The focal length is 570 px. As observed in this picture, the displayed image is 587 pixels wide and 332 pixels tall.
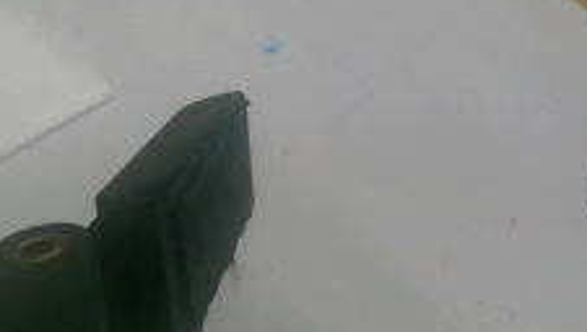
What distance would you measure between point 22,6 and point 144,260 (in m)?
0.186

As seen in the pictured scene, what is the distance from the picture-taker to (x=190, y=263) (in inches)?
2.96

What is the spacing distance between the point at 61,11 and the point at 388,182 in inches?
5.60

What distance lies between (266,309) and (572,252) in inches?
5.48

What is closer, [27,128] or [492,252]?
[27,128]

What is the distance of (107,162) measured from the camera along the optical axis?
19.3cm

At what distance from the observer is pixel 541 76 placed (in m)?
0.316

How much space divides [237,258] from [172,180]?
116mm

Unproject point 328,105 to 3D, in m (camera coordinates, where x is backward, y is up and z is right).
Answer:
(-0.242, 0.026, 0.016)

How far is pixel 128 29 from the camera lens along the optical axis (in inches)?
9.16

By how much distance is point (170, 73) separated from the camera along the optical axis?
0.225 meters

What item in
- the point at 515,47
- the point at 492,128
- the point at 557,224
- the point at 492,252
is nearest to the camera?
the point at 492,252

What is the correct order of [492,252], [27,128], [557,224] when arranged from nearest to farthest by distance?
[27,128]
[492,252]
[557,224]

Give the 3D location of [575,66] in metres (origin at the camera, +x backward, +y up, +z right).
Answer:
(-0.340, 0.064, 0.183)

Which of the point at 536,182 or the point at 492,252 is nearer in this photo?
the point at 492,252

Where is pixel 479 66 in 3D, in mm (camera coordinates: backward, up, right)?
(-300, 55, 103)

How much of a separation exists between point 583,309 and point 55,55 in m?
0.221

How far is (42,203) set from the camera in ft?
0.584

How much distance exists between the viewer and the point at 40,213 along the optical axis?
0.176m

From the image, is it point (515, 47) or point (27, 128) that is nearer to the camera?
point (27, 128)

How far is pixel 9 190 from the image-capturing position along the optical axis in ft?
0.582

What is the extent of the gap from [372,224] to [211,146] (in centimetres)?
13.6

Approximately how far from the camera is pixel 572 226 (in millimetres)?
243
